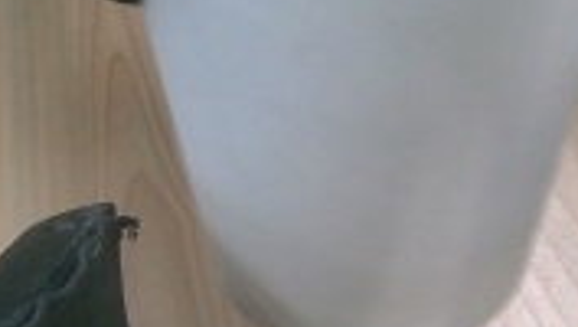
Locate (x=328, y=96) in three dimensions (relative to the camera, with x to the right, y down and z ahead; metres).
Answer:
(0.004, -0.007, 0.081)

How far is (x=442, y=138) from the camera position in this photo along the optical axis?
0.275 feet

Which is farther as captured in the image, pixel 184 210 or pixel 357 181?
pixel 184 210

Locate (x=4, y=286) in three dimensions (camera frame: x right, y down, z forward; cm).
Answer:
(-3.0, 1.3, 7.6)

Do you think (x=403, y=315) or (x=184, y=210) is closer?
(x=403, y=315)

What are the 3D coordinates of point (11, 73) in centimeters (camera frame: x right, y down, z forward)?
(-10.5, -3.4, 27.6)

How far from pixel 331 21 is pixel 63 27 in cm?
23.3

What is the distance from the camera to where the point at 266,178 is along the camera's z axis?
9.1cm

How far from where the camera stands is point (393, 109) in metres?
0.081

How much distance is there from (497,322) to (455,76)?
122mm

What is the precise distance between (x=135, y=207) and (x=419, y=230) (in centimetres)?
15.1

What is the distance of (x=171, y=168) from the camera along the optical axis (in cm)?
23.4

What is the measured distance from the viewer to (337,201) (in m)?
0.090

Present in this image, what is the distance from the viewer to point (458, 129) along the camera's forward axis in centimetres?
8.3

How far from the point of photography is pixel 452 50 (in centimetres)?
7.6

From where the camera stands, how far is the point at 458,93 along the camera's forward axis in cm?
8.0

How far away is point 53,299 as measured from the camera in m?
0.075

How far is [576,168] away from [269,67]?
0.497ft

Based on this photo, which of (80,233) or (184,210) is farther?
(184,210)

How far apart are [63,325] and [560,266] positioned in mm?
149

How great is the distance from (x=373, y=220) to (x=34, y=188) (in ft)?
0.584
